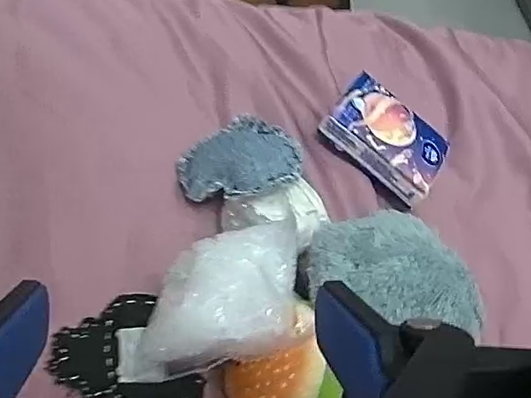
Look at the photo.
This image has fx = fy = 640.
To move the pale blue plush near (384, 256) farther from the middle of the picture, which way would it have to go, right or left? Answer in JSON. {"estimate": "right"}
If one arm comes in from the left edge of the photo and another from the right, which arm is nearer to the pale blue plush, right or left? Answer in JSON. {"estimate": "right"}
